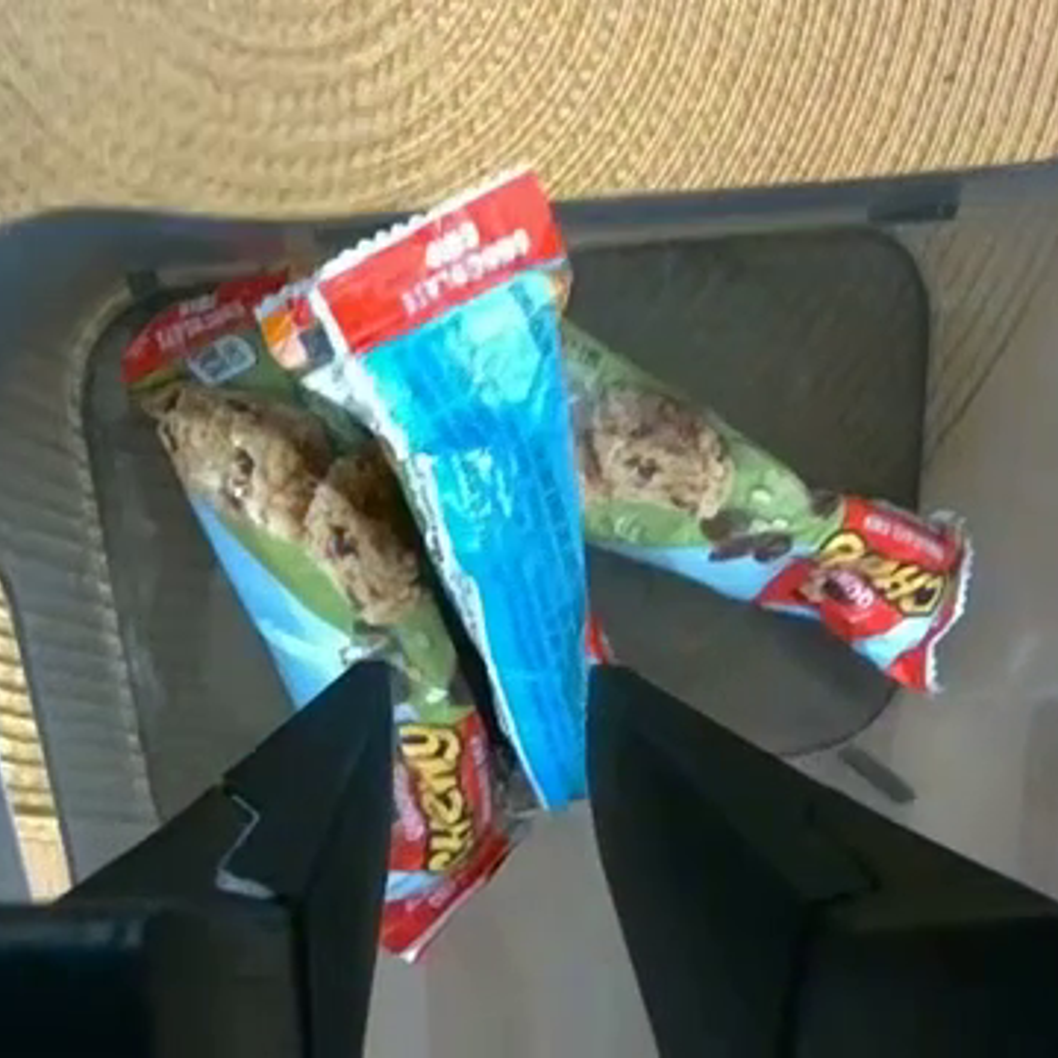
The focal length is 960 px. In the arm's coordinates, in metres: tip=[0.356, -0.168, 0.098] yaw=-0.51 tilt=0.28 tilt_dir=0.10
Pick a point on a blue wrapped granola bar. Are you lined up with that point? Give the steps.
Blue wrapped granola bar: pixel (468, 468)
Where the gripper would land: (393, 593)
Gap right in the picture ≈ 0.005 m
Gap up in the picture ≈ 0.024 m
Picture right, in the arm's axes = (cos(yaw), sin(yaw)) = (cos(-0.51), sin(-0.51)) = (0.873, -0.488)
Picture up, in the arm's axes = (-sin(yaw), cos(yaw)) = (0.488, 0.873)
Move = gap right × picture right + gap up × picture up = 0.005 × (0.873, -0.488) + 0.024 × (0.488, 0.873) = (0.016, 0.019) m
Goal = tip + move = (0.356, -0.168) + (0.016, 0.019) = (0.372, -0.149) m
Distance to move = √(0.016² + 0.019²) = 0.025 m
Lined up (within 0.02 m)? 0.025 ≥ 0.02, so no
